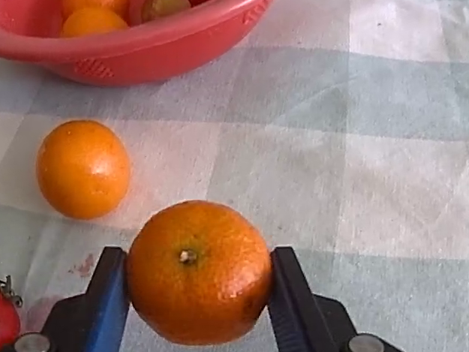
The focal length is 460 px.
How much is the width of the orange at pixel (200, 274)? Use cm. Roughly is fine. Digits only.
4
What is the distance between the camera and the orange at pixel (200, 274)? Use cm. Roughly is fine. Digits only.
11
